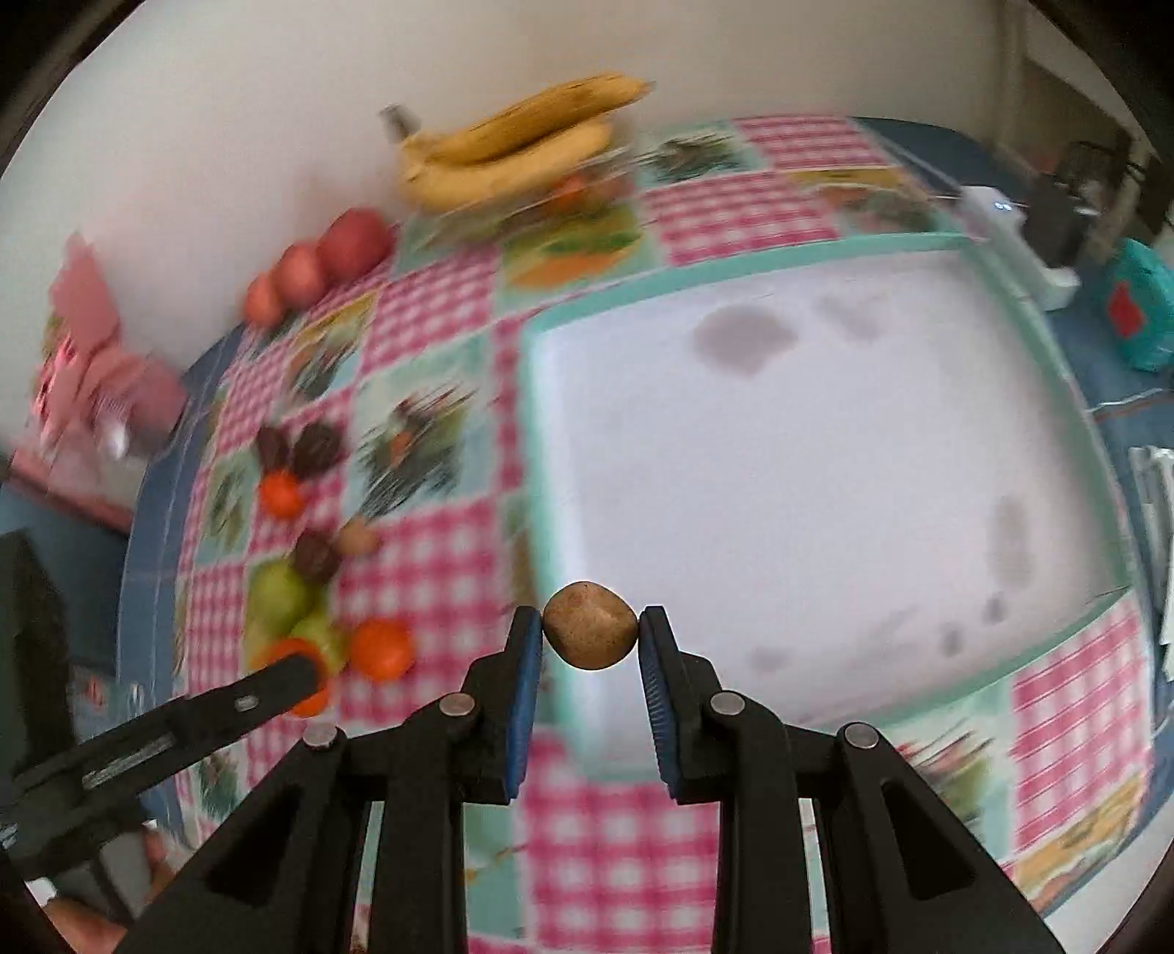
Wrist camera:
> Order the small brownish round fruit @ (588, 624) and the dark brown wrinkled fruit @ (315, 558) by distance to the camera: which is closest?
the small brownish round fruit
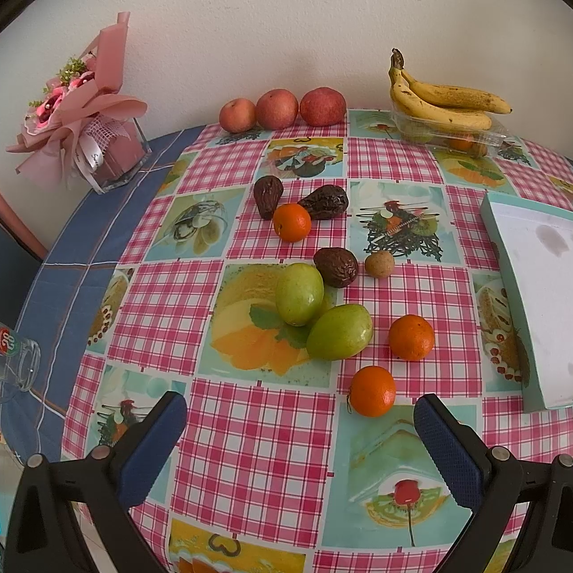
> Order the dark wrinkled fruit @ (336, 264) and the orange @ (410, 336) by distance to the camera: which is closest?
the orange
